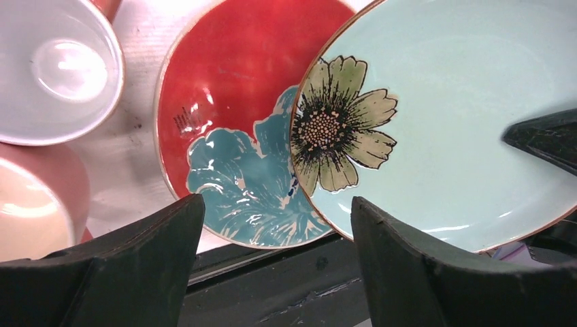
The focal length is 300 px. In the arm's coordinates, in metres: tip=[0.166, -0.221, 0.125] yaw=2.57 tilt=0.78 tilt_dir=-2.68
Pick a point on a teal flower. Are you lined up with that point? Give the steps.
Teal flower: at (261, 214)
Spot straight below the gripper: (225, 161)
Gap right in the image ≈ 0.029 m
Gap up in the image ≈ -0.050 m
Image right, in the arm's axes = (cos(yaw), sin(yaw)) = (cos(2.57), sin(2.57)) = (-0.841, 0.541)
Image up, in the arm's axes = (-sin(yaw), cos(yaw)) = (-0.541, -0.841)
Move = gap right * image right + gap up * image up = 0.029 * (-0.841, 0.541) + (-0.050) * (-0.541, -0.841) = (0.003, 0.058) m
Goal = tip + move = (0.166, -0.221) + (0.003, 0.058) = (0.169, -0.163) m
Length of the move = sqrt(0.003^2 + 0.058^2) = 0.058 m
Lined up (within 0.02 m)? 0.058 >= 0.02, so no
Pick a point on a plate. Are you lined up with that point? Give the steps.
Plate: at (437, 71)
Spot straight below the gripper: (225, 161)
Gap right in the image ≈ 0.108 m
Gap up in the image ≈ 0.067 m
Image right, in the arm's axes = (cos(yaw), sin(yaw)) = (cos(2.57), sin(2.57)) = (-0.841, 0.541)
Image up, in the arm's axes = (-sin(yaw), cos(yaw)) = (-0.541, -0.841)
Move = gap right * image right + gap up * image up = 0.108 * (-0.841, 0.541) + 0.067 * (-0.541, -0.841) = (-0.127, 0.002) m
Goal = tip + move = (0.166, -0.221) + (-0.127, 0.002) = (0.039, -0.219) m
Length of the move = sqrt((-0.127)^2 + 0.002^2) = 0.127 m
Lined up (within 0.02 m)? 0.127 >= 0.02, so no
